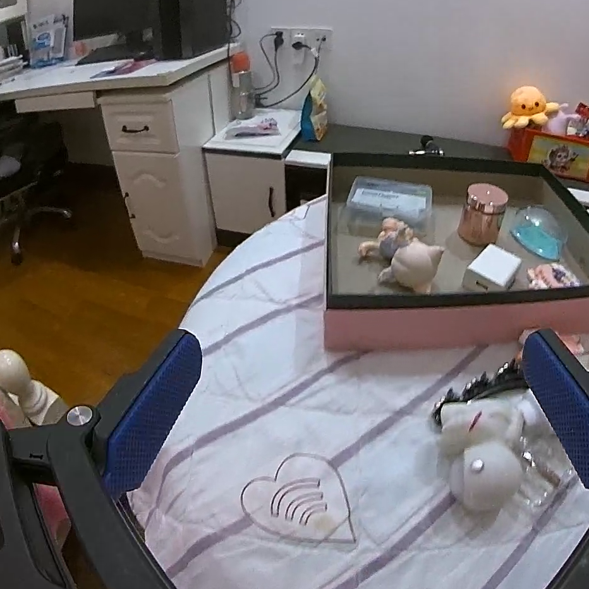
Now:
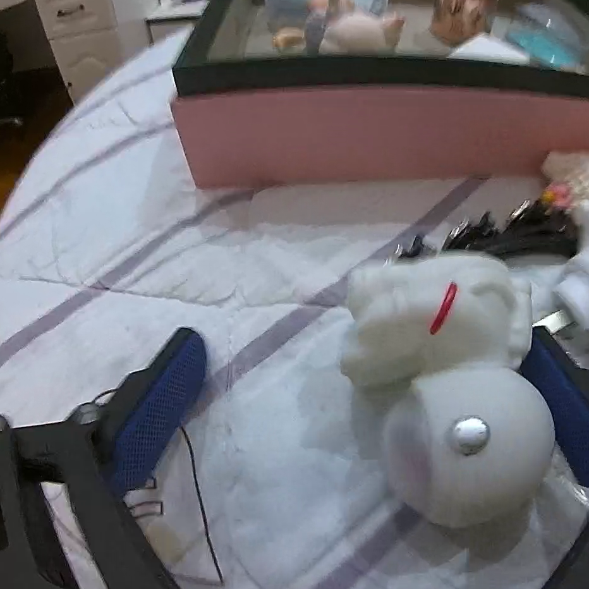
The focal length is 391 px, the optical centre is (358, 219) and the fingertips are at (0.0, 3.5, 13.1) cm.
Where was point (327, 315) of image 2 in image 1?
[403, 419]
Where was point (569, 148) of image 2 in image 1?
[537, 326]
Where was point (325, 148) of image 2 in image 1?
[401, 335]
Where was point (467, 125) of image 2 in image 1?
[477, 323]
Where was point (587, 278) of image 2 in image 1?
[531, 403]
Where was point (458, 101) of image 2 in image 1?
[472, 314]
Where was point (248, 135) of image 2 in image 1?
[362, 329]
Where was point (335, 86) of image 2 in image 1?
[410, 308]
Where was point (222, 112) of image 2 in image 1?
[352, 320]
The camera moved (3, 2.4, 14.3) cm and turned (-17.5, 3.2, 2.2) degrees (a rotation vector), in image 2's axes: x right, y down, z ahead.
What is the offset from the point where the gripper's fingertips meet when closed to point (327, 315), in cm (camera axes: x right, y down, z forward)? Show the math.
Same point in image 1: (403, 419)
Lens distortion: too large to triangulate
Depth ≈ 12.4 cm
Right of the camera = (x − centre x) × depth ÷ focal length = (327 − 358) × 12.4 ÷ 391 = -1.0 cm
Down from the camera = (y − centre y) × depth ÷ focal length = (315 − 219) × 12.4 ÷ 391 = 3.0 cm
Offset = (right, down, depth) − fingertips = (-1.0, 3.0, 12.4) − (0.0, 3.5, 13.1) = (-1.0, -0.5, -0.7) cm
Would closing now pinch that exact spot? yes
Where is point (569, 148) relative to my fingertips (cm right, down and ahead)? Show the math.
Same point in image 1: (537, 326)
Lens distortion: too large to triangulate
Depth ≈ 16.4 cm
Right of the camera ≈ 10.0 cm
Down from the camera ≈ -3.4 cm
Offset = (right, down, depth) − fingertips = (10.0, -3.4, 16.4) − (0.0, 3.5, 13.1) = (10.0, -6.9, 3.3) cm
Would closing now pinch that exact spot? no
